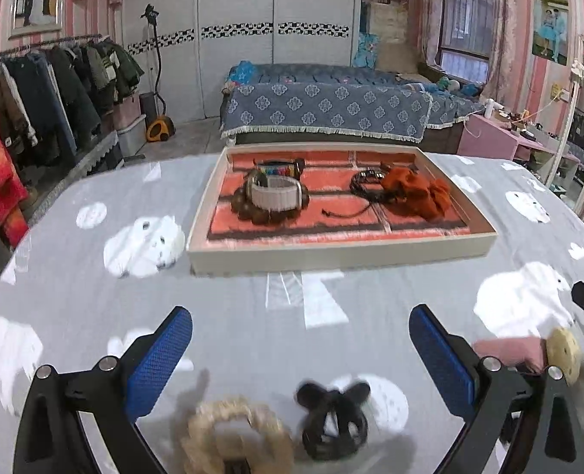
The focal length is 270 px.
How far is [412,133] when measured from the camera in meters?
1.582

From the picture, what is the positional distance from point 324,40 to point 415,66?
1393mm

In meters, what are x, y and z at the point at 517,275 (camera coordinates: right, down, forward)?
(0.267, 0.047, 0.229)

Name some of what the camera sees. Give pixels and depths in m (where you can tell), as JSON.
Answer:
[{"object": "black clip", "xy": [334, 416], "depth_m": 0.128}, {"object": "tray", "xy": [342, 255], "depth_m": 0.237}, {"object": "white band", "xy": [276, 191]}, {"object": "orange scrunchie", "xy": [417, 191], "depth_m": 0.288}, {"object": "black bracelet", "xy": [366, 178]}, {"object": "fuzzy cream ring", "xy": [237, 451]}]

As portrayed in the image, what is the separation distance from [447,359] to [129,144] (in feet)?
9.754

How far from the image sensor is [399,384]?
0.534ft

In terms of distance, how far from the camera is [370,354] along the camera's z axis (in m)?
0.185

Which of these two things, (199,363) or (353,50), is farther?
(353,50)

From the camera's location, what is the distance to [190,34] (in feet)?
7.804

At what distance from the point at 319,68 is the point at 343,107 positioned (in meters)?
1.854

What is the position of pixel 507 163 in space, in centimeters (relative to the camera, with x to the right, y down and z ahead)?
(53.1, -18.2, 47.8)

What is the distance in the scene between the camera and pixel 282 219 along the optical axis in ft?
0.994

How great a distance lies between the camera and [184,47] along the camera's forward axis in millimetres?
2473

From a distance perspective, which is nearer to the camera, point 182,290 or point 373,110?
point 182,290

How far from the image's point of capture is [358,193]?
13.73 inches

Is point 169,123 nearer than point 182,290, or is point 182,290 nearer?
point 182,290

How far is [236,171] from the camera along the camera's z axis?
0.407m

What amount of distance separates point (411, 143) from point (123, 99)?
2.577 metres
